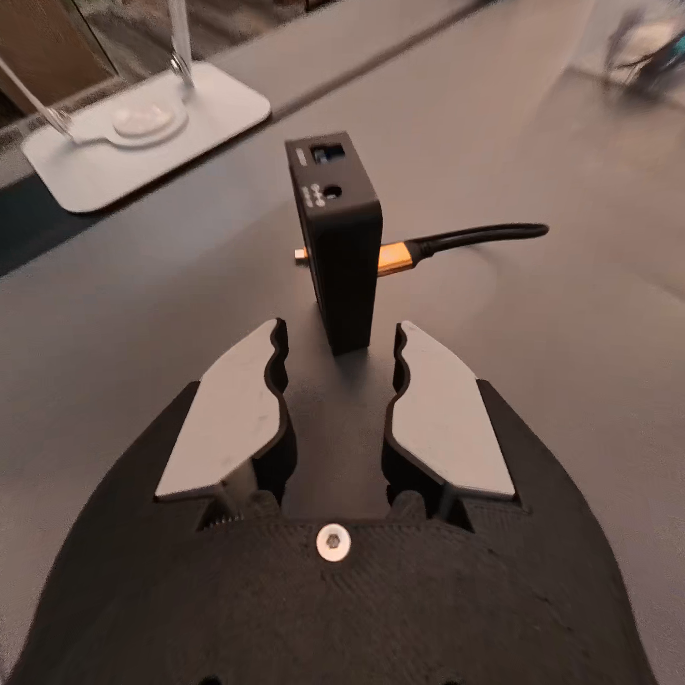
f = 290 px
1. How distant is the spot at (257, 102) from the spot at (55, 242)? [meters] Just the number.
0.238
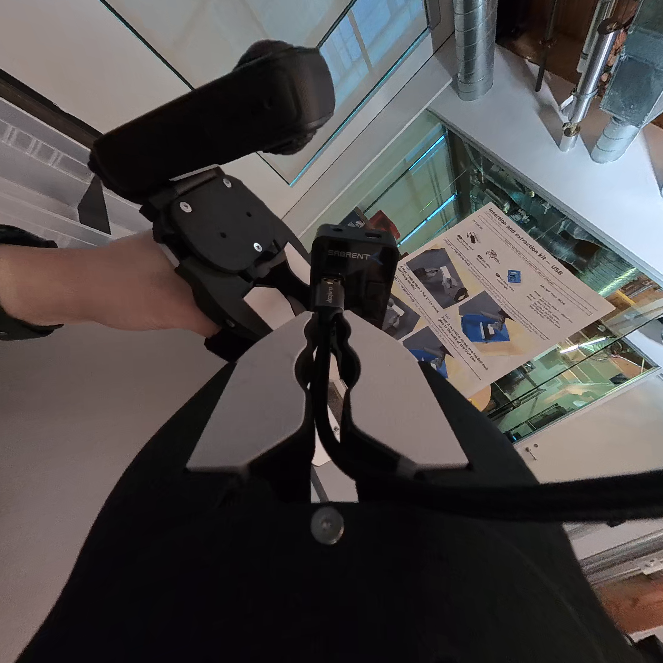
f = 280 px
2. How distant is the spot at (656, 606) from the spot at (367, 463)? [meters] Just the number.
3.175
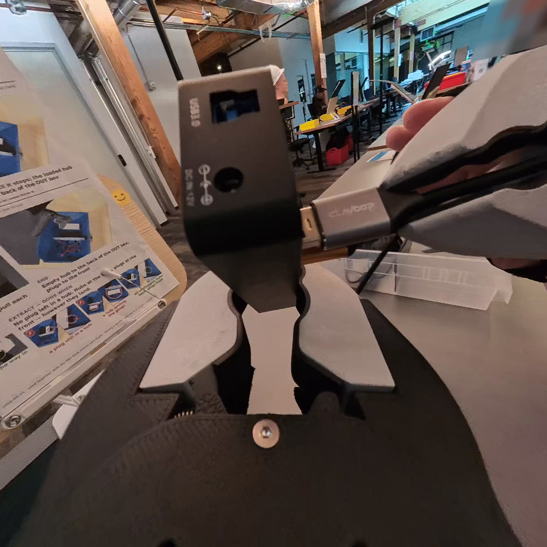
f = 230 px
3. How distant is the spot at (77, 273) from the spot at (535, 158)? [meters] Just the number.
0.424
